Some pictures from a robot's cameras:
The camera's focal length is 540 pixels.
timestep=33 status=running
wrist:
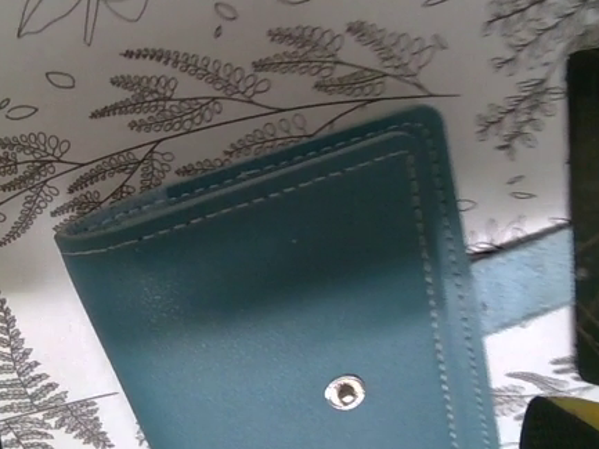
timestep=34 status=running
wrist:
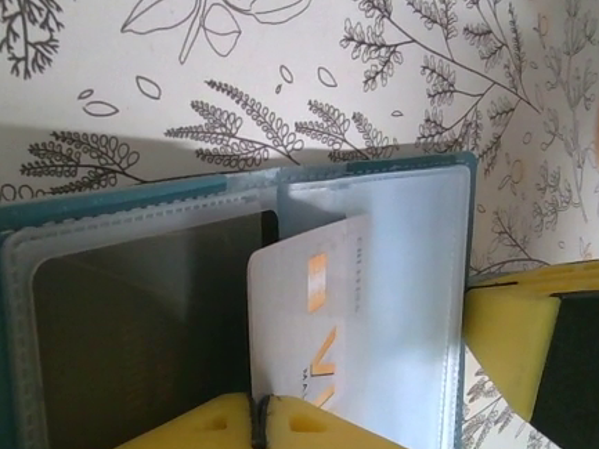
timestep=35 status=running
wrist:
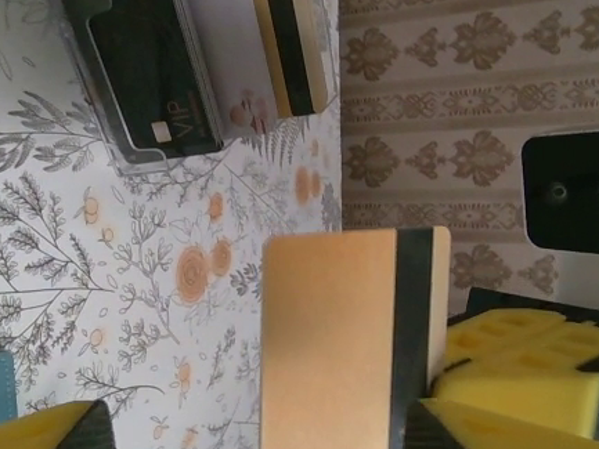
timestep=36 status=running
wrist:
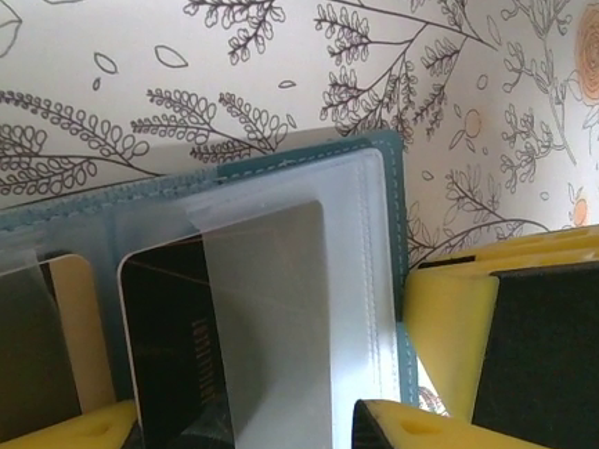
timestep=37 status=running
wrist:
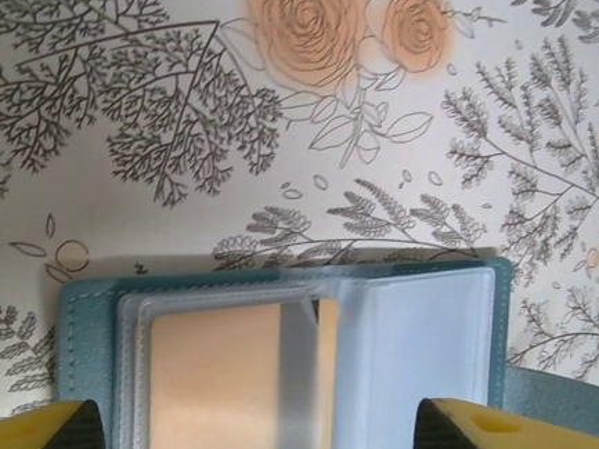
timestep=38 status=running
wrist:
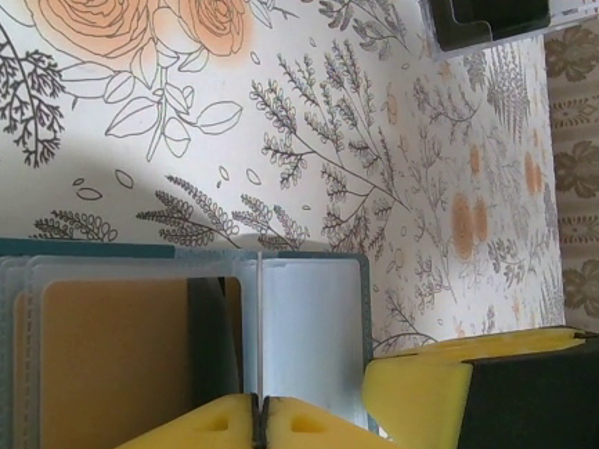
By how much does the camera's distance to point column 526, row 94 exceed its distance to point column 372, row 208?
Behind point column 372, row 208, at a greater camera distance, sits point column 526, row 94, by 29.4 centimeters.

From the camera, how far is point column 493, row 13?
The distance from the camera to point column 493, row 13 is 28.8 centimeters.

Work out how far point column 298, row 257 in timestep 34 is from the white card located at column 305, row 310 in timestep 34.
A string stretched from point column 298, row 257 in timestep 34 to the white card located at column 305, row 310 in timestep 34 would measure 1.1 centimeters.

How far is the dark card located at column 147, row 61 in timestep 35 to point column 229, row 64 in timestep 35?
Measured in 3D, the distance from the dark card located at column 147, row 61 in timestep 35 to point column 229, row 64 in timestep 35 is 4.2 centimeters.

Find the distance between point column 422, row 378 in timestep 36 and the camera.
From the lens, point column 422, row 378 in timestep 36 is about 15.9 centimeters away.

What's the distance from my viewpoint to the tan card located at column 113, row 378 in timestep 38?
The depth of the tan card located at column 113, row 378 in timestep 38 is 10.4 centimeters.

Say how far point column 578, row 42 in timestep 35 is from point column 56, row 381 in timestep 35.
The 3D distance between point column 578, row 42 in timestep 35 and point column 56, row 381 in timestep 35 comes to 64.1 centimeters.

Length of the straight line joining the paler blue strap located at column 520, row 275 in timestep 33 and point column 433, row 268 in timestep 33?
The Euclidean distance from the paler blue strap located at column 520, row 275 in timestep 33 to point column 433, row 268 in timestep 33 measures 3.3 centimeters.

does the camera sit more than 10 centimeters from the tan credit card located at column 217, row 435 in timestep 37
yep

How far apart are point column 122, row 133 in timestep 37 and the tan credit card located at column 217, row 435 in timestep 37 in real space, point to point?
distance from point column 122, row 133 in timestep 37 to the tan credit card located at column 217, row 435 in timestep 37 is roughly 7.8 centimeters

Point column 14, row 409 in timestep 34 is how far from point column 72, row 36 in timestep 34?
The vector from point column 72, row 36 in timestep 34 to point column 14, row 409 in timestep 34 has a length of 5.8 centimeters.

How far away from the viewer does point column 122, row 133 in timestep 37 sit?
The photo places point column 122, row 133 in timestep 37 at a depth of 12.3 centimeters.

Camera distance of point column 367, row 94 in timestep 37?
The distance between the lens and point column 367, row 94 in timestep 37 is 16.5 centimeters.

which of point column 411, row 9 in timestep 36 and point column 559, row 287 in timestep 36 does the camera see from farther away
Comparing how far point column 411, row 9 in timestep 36 and point column 559, row 287 in timestep 36 are from the camera, the farther is point column 411, row 9 in timestep 36.

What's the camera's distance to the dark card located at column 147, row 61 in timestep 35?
The dark card located at column 147, row 61 in timestep 35 sits 25.9 centimeters from the camera.

